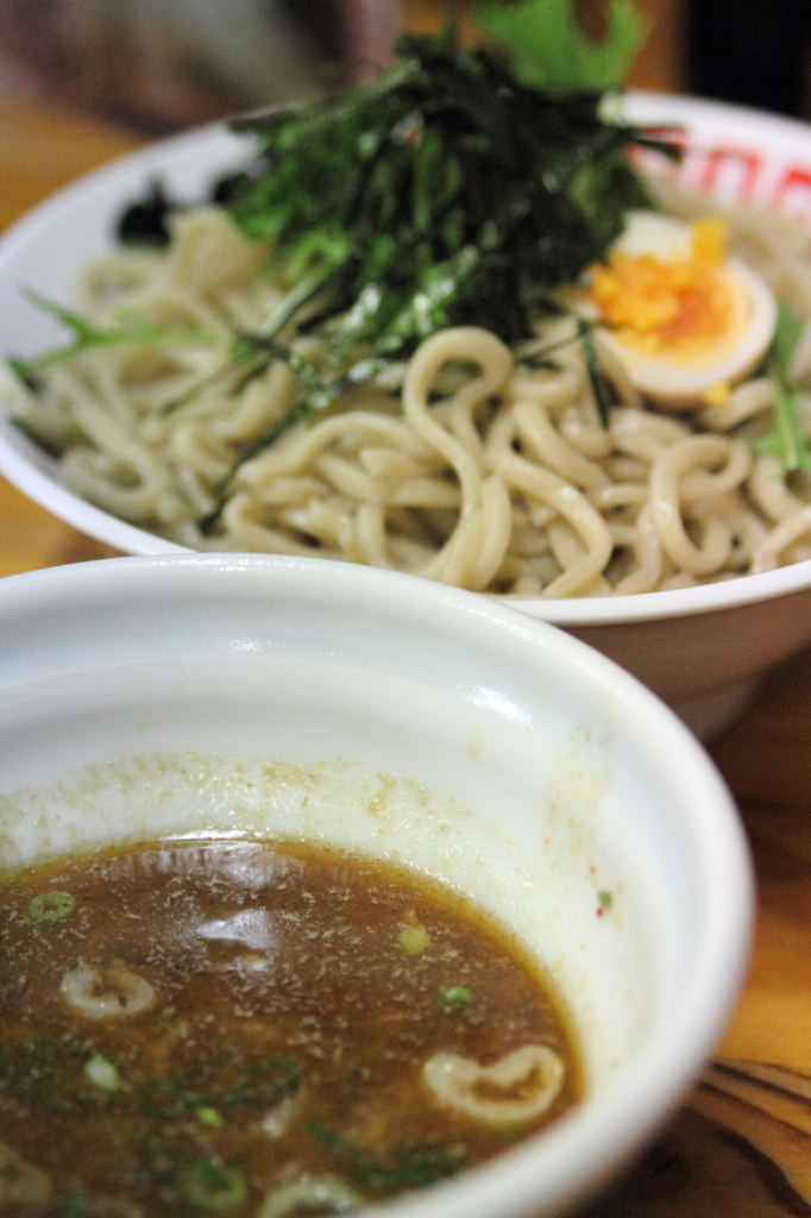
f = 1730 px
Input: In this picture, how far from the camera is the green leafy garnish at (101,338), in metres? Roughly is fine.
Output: Estimated at 0.48 metres.
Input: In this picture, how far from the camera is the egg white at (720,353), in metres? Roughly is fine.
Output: Estimated at 0.44 metres.
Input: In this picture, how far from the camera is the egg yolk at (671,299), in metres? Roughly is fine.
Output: Estimated at 0.44 metres.
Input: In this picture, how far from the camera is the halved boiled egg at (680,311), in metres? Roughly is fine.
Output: Estimated at 0.45 metres.
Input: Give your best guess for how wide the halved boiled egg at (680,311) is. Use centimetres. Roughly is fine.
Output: 4 centimetres or so.
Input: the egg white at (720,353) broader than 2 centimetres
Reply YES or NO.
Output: YES
